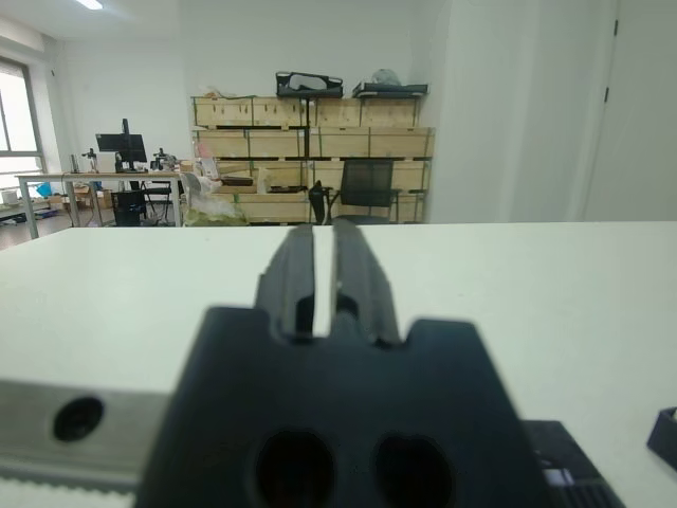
<question>The spot at pixel column 471, row 82 farther than the spot at pixel column 505, row 315 by? Round it. Say it as you would aloud.</question>
<answer>two hundred five centimetres</answer>
<question>The spot at pixel column 233, row 87 farther than the spot at pixel column 583, row 28 by? Round it. Say it as you would aloud.</question>
<answer>seventy-two centimetres</answer>
<question>The spot at pixel column 120, row 98 farther than the spot at pixel column 554, row 188 by? Round it. Say it as you would aloud.</question>
<answer>one hundred seventeen centimetres</answer>
<question>What is the distance between the camera and the spot at pixel column 292, row 82? Round it. Say it as you would aloud.</question>
<answer>two hundred forty-seven centimetres</answer>
